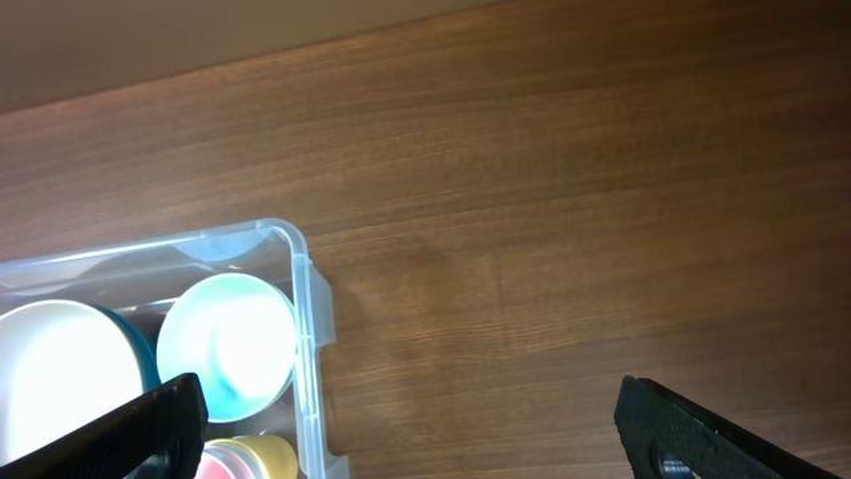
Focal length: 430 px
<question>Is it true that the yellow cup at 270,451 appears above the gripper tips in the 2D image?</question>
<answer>No.</answer>
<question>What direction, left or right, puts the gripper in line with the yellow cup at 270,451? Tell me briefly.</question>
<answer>Should be left.</answer>
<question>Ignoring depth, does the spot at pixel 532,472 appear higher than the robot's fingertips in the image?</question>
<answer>No.</answer>
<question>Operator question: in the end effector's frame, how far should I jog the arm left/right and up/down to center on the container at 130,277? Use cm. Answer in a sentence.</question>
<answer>It's 25 cm to the left and 11 cm down in the gripper's frame.</answer>
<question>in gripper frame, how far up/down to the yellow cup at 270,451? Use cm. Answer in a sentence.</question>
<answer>Shift 22 cm down.</answer>
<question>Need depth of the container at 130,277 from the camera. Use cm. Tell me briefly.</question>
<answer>Somewhere near 37 cm.</answer>
